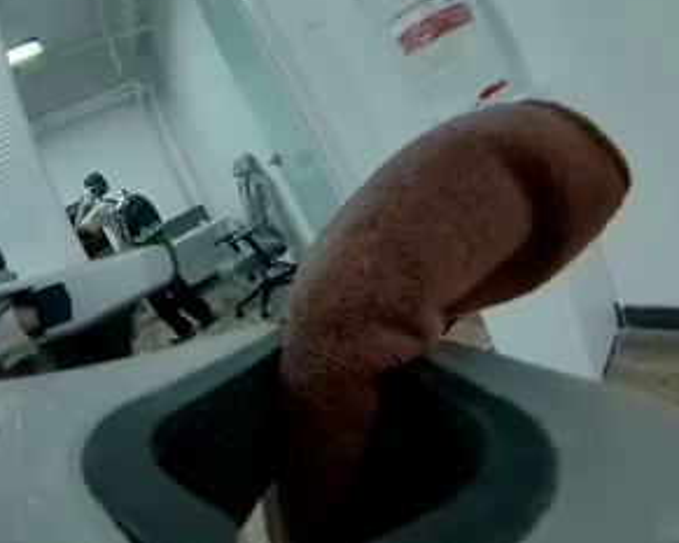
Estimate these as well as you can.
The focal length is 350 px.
Prompt: How long would a straight line from the surface at column 407, row 92 to the surface at column 360, row 411 be?
Response: 119.8 cm.

Prompt: Do you think the surface at column 453, row 82 or the surface at column 360, row 411 is closer to the camera?
Response: The surface at column 360, row 411.

Prompt: What is the distance between the camera and the surface at column 337, row 346?
Response: 8.9 cm.

Prompt: Please report the distance between the lens and the surface at column 138, row 73.
Response: 356.4 cm.

Prompt: Which has more distance from the camera: the surface at column 407, row 92 or the surface at column 52, row 59?
Response: The surface at column 52, row 59.

